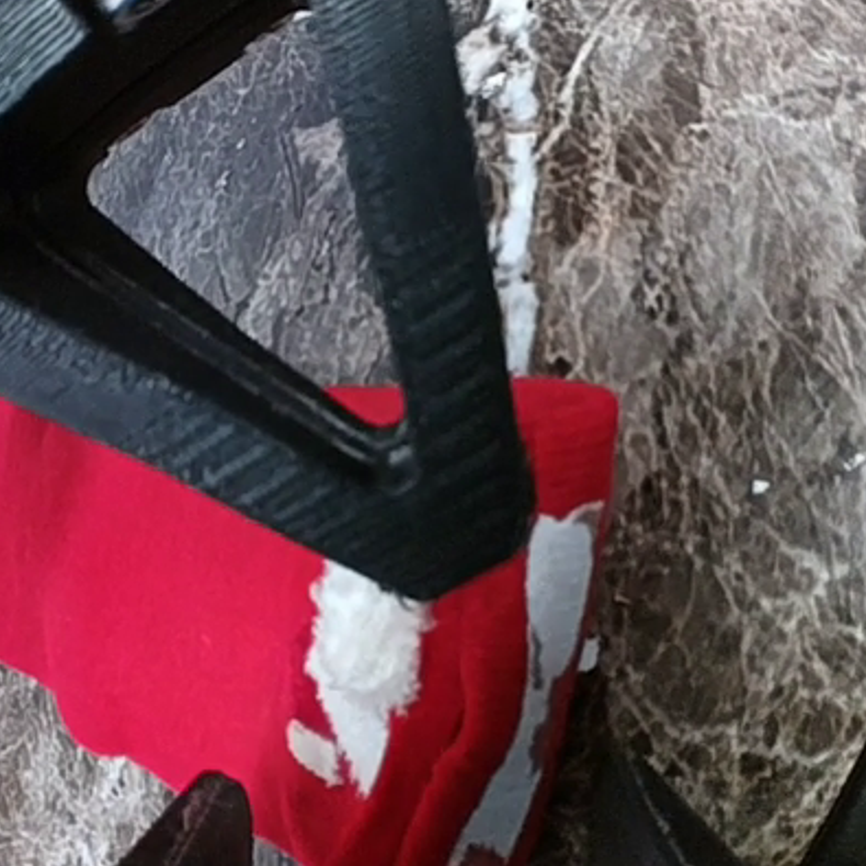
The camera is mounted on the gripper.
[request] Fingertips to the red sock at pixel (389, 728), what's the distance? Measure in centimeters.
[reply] Approximately 1.6 centimeters
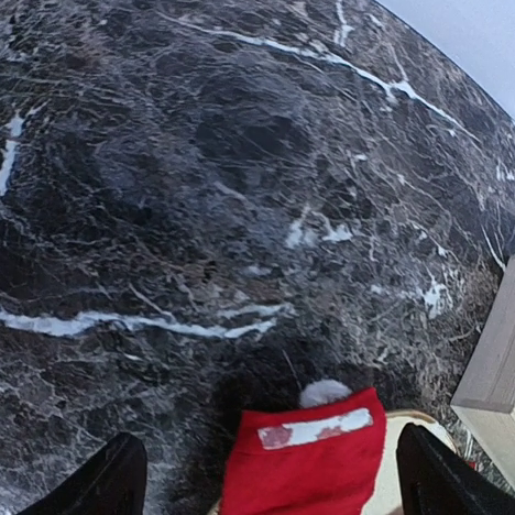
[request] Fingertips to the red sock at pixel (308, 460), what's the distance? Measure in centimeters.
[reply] Approximately 7.2 centimeters
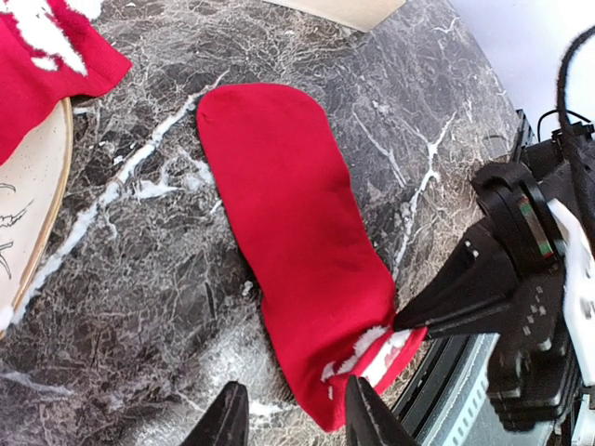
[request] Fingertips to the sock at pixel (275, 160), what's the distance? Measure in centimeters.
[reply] Approximately 11.9 centimeters
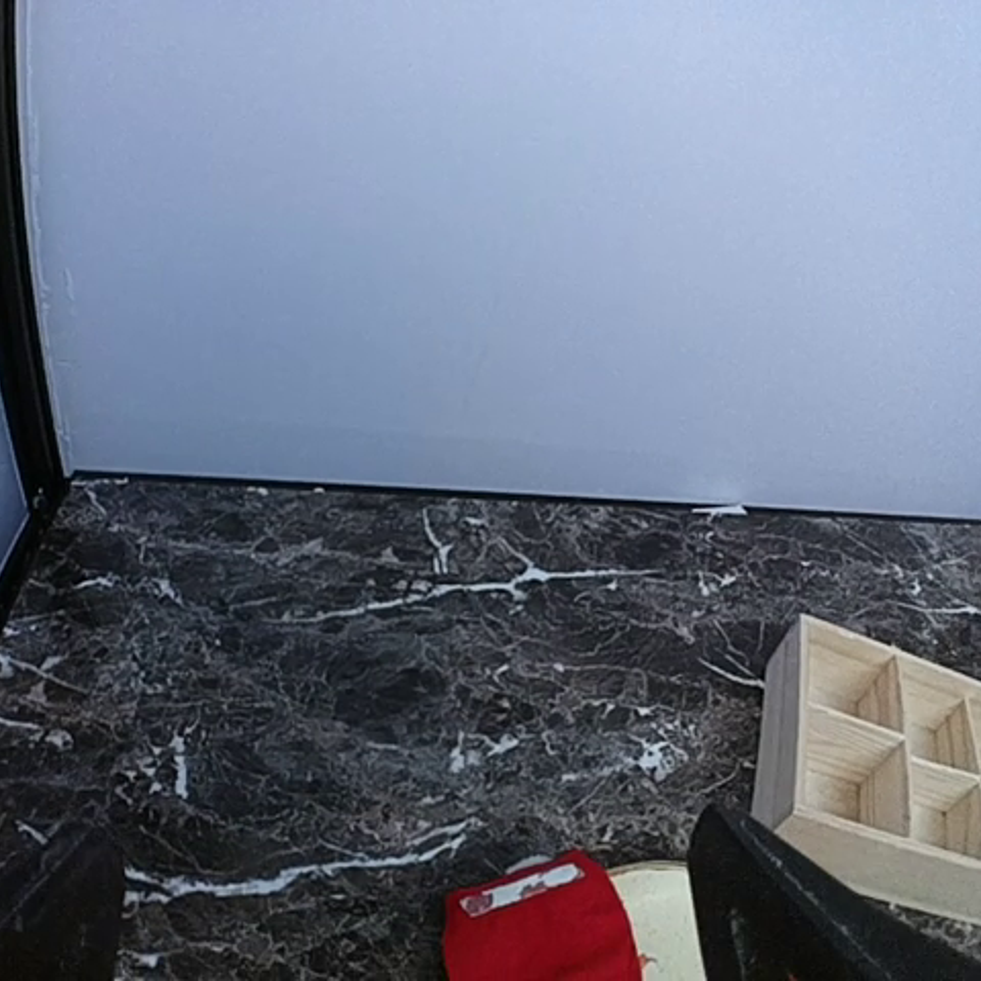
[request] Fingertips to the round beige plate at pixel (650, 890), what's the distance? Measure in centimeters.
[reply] Approximately 26.7 centimeters
